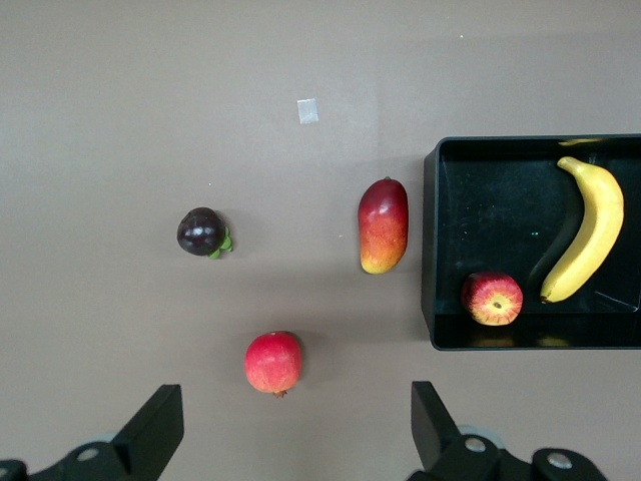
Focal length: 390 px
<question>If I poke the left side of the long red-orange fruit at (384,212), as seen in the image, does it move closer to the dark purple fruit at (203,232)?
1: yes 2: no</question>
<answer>2</answer>
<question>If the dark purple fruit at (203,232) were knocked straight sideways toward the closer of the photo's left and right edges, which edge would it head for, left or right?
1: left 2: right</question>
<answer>1</answer>
